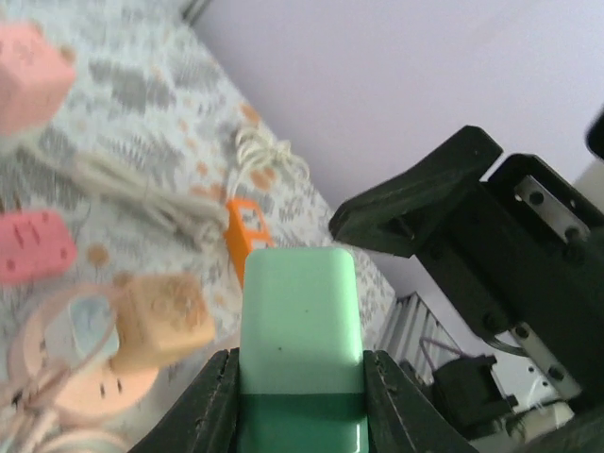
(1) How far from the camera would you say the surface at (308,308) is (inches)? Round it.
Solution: Approximately 4 in
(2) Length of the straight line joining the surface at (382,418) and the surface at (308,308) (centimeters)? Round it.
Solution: Approximately 3 cm
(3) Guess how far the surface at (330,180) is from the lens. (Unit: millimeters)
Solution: Approximately 819 mm
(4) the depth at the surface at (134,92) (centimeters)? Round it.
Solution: Approximately 54 cm
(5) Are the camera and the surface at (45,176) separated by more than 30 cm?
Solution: Yes
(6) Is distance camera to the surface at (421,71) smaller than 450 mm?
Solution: No
